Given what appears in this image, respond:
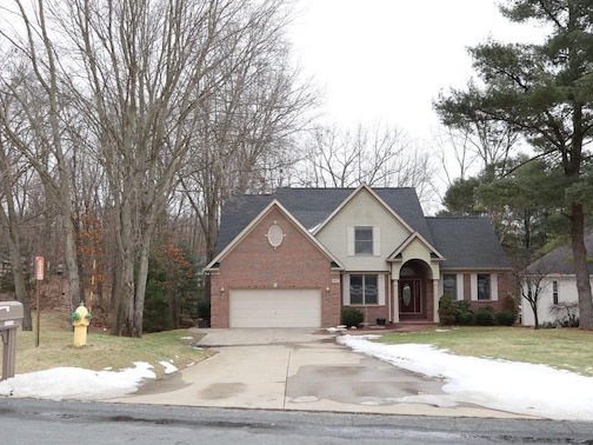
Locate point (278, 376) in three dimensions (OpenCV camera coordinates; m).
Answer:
(-0.36, 3.07, 12.92)

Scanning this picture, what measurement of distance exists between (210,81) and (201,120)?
1.30 m

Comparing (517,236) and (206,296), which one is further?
(517,236)

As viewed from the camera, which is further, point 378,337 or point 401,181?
point 401,181

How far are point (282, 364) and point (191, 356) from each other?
298 cm

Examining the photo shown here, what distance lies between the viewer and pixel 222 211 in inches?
1295

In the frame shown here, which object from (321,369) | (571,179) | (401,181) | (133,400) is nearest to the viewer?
(133,400)

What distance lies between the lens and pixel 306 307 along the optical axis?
93.9ft

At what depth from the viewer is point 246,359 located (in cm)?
1634

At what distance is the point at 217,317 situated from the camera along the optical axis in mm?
28324

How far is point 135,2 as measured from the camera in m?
18.1

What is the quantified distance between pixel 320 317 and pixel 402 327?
365cm

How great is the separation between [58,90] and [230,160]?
538 cm

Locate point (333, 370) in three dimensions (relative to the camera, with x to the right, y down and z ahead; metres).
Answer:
(0.79, 3.13, 13.67)

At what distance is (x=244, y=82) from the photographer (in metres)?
20.2

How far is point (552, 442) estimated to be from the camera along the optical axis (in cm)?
745

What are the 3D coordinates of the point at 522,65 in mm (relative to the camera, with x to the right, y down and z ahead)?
(8121, -5631, 23039)

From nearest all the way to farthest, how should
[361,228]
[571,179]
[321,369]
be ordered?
[321,369] < [571,179] < [361,228]

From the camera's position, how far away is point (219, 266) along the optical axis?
93.8ft

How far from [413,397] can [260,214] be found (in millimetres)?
19116

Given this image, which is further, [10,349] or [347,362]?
[347,362]

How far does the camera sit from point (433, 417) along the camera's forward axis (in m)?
8.74

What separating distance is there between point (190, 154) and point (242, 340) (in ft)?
22.7
